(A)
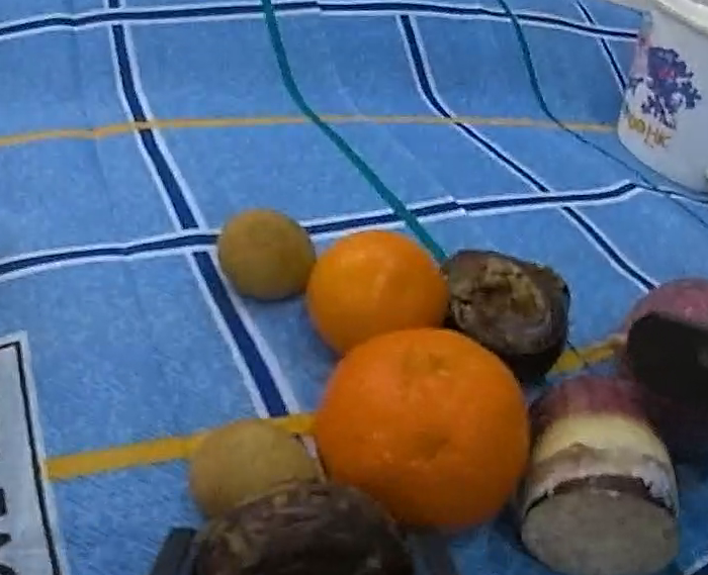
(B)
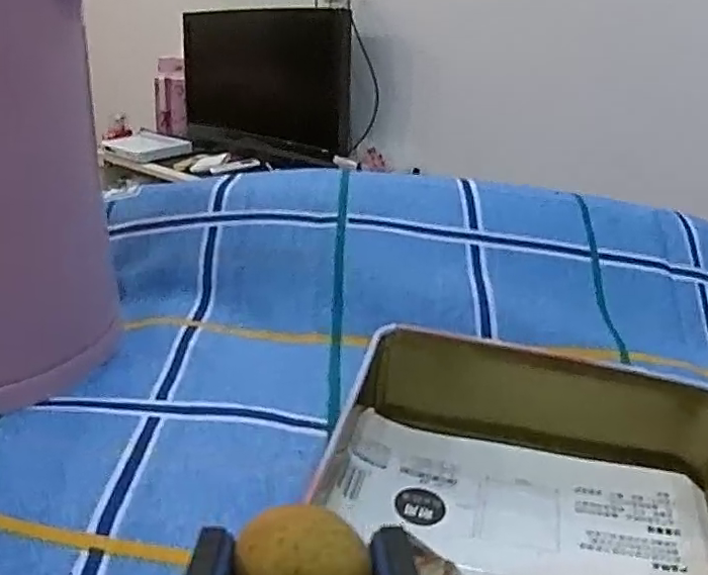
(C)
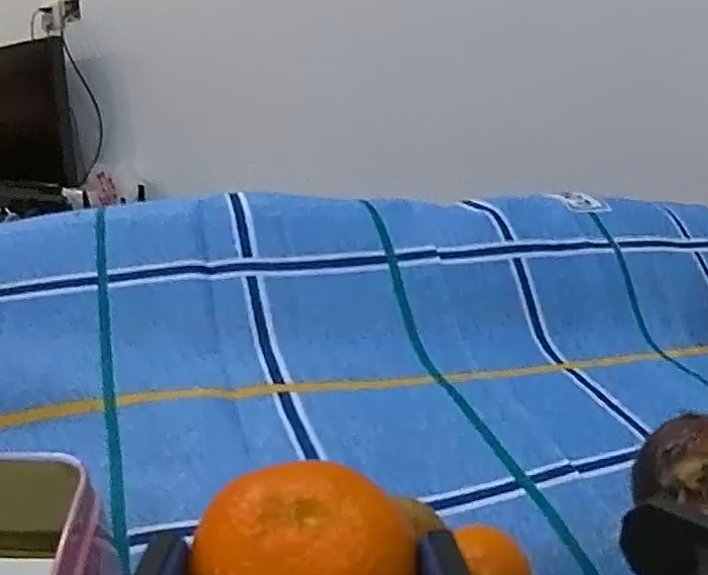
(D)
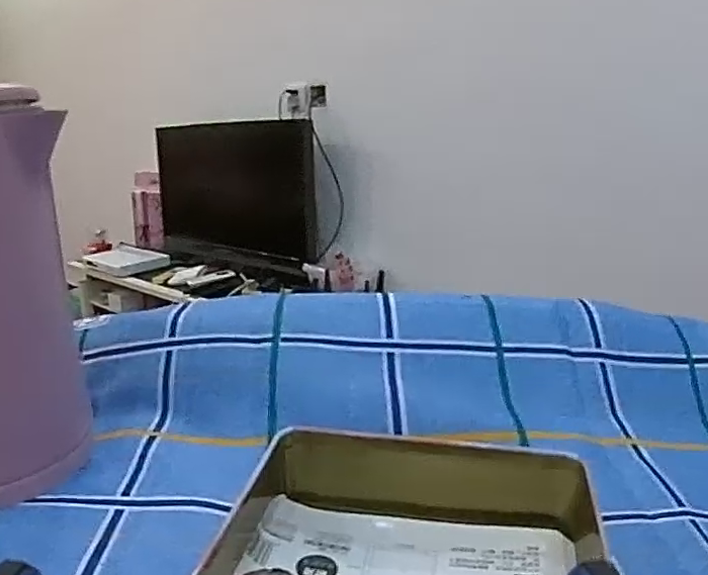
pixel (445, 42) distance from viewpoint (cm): 157.4
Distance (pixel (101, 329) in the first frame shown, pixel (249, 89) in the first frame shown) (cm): 16.1
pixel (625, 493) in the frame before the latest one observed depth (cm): 22.5
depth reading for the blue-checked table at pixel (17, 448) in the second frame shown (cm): 22.3
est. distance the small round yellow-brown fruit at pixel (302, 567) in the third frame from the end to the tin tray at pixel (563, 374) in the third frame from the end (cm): 16.4
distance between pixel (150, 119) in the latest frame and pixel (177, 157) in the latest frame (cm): 45.3
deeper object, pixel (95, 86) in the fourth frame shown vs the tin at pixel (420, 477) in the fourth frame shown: pixel (95, 86) in the fourth frame shown
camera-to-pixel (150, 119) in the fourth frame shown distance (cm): 247.8
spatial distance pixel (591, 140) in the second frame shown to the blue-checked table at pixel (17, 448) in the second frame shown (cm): 143.5
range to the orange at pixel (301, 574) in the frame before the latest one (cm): 9.6
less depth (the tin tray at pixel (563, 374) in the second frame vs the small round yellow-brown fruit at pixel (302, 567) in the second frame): small round yellow-brown fruit
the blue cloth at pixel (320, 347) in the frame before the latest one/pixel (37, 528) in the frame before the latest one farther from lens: blue cloth at pixel (320, 347) in the frame before the latest one
